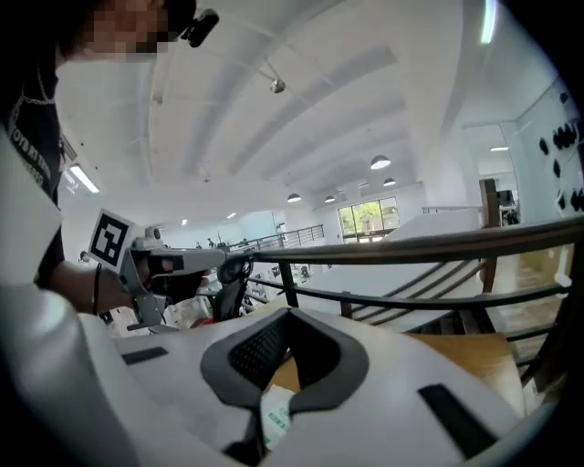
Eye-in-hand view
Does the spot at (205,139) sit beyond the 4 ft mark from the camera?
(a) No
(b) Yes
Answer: b
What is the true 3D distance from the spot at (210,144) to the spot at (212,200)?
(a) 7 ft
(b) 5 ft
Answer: a
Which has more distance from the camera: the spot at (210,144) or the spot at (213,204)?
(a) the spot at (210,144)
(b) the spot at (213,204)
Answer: b
